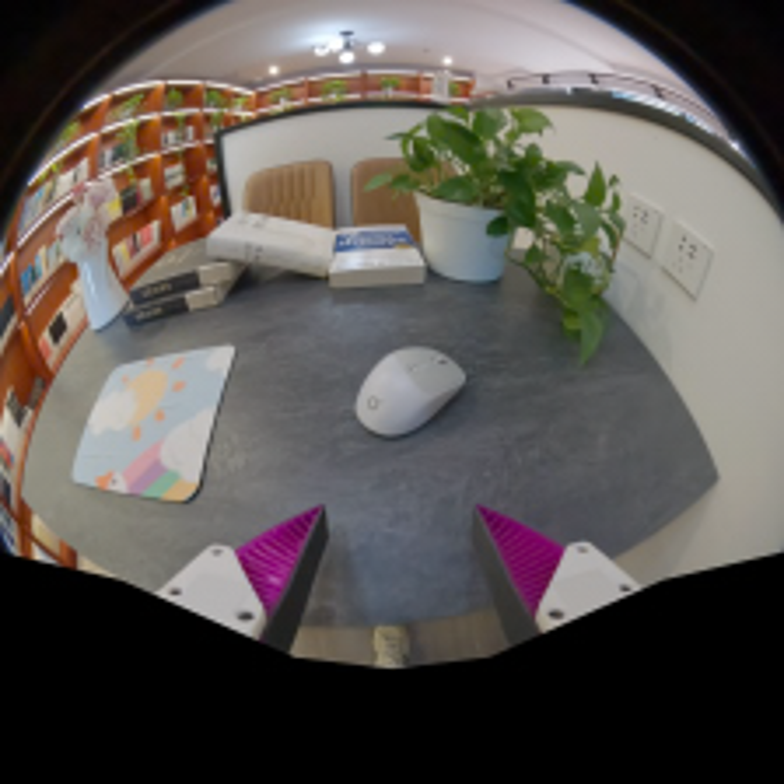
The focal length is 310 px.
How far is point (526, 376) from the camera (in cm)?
30.9
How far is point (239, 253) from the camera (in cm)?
39.1
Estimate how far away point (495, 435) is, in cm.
25.9
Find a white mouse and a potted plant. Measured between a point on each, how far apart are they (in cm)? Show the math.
White mouse: pixel (407, 386), depth ≈ 24.9 cm
Potted plant: pixel (477, 176), depth ≈ 27.8 cm
Offset across the image ≈ 25.8 cm
Depth offset = 27.8 - 24.9 = 2.9 cm
Distance = sqrt(offset across the image^2 + depth offset^2) = sqrt(25.8^2 + 2.9^2) = 26.0 cm
